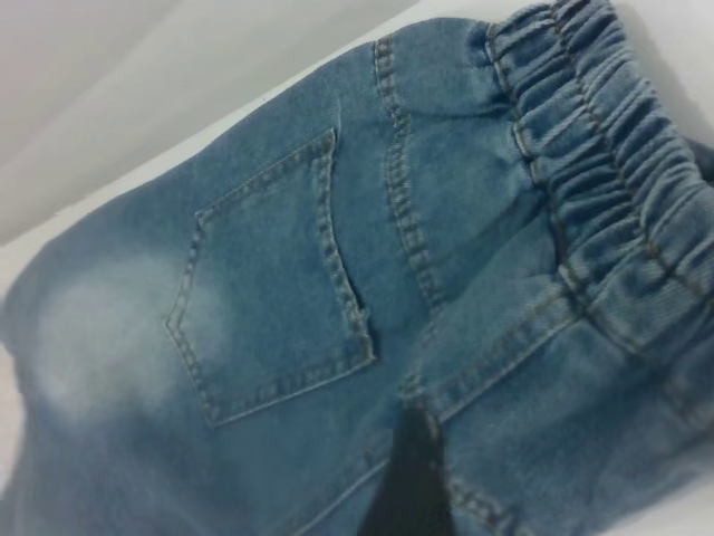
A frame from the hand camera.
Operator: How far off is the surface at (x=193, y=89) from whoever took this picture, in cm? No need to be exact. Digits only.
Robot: 47
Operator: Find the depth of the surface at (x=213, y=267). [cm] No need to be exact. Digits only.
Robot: 38
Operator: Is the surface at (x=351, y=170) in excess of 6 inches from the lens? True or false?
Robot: true
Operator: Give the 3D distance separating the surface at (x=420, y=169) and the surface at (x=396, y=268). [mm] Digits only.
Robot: 44
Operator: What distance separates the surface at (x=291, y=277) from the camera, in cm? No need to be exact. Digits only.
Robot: 33
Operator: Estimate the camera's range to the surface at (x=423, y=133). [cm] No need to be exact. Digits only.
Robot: 30
